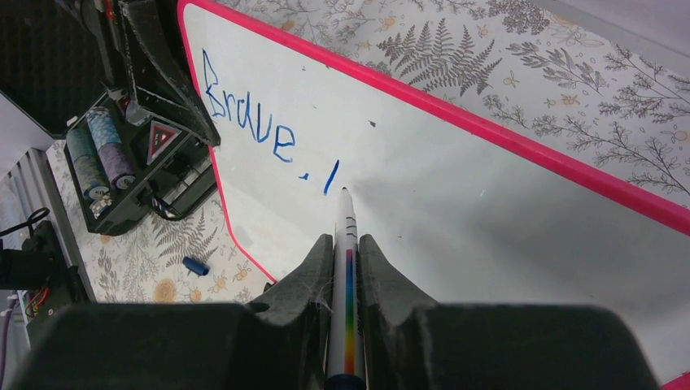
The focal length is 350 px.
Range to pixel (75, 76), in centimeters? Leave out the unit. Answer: 58.9
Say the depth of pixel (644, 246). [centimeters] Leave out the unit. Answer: 12.0
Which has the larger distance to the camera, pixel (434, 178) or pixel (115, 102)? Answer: pixel (115, 102)
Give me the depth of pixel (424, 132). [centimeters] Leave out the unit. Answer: 16.0
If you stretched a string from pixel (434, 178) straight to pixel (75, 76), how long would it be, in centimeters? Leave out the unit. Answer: 68.5
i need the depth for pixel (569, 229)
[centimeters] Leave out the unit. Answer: 13.4
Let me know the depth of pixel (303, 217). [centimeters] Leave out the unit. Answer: 27.7
